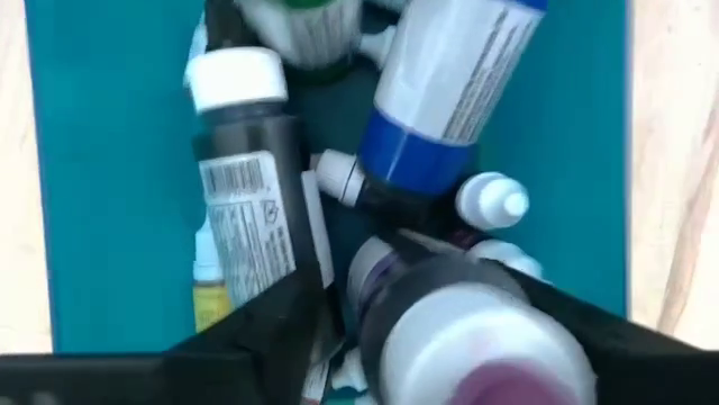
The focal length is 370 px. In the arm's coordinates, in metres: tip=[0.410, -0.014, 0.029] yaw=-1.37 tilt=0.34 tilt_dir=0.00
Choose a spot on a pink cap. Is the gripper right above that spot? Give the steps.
Pink cap: at (483, 349)
Spot straight below the gripper: (396, 269)
Offset right in the image ≈ 0.004 m
Offset up in the image ≈ -0.001 m
Image right, in the arm's axes = (cos(yaw), sin(yaw)) = (cos(-1.37), sin(-1.37)) = (0.199, -0.980)
Image up, in the arm's axes = (-sin(yaw), cos(yaw)) = (0.980, 0.199)
Move = offset right × image right + offset up × image up = 0.004 × (0.199, -0.980) + (-0.001) × (0.980, 0.199) = (0.000, -0.004) m
Goal = tip + move = (0.410, -0.014) + (0.000, -0.004) = (0.410, -0.018) m
Distance to move = √(0.000² + (-0.004)²) = 0.004 m
Lined up (within 0.02 m)? 0.004 < 0.02, so yes
